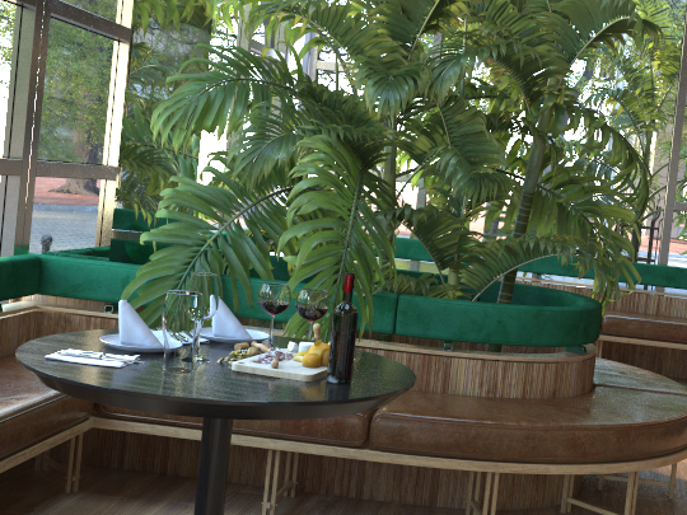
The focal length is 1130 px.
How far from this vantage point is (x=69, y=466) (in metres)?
4.46

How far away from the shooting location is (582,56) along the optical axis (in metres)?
8.61

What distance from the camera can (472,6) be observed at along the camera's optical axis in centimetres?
548

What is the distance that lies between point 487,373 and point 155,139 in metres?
1.69

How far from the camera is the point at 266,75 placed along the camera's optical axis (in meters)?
5.12

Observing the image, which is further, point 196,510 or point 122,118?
point 122,118

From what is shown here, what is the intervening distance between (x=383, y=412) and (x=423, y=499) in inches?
26.2

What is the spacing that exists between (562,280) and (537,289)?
3.30 m

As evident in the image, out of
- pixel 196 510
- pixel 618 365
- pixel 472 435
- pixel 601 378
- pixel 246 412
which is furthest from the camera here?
pixel 618 365

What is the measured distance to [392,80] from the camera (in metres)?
4.55

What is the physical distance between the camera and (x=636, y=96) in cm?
854

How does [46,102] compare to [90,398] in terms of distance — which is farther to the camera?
[46,102]

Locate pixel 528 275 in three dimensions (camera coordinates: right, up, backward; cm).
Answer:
(145, -14, -879)

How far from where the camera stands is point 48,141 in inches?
195

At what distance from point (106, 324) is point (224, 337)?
4.26ft

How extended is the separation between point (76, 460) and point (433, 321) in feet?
4.77

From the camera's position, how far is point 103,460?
486 centimetres

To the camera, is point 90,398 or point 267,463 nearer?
point 90,398

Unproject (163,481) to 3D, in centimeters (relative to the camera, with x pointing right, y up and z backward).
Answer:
(-71, -90, -471)

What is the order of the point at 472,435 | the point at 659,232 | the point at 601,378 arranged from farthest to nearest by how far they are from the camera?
the point at 659,232, the point at 601,378, the point at 472,435

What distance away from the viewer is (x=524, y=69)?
16.2 ft

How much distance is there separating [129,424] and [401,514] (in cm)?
110

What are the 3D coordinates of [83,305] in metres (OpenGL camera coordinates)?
(-1.08, -0.20, -4.95)
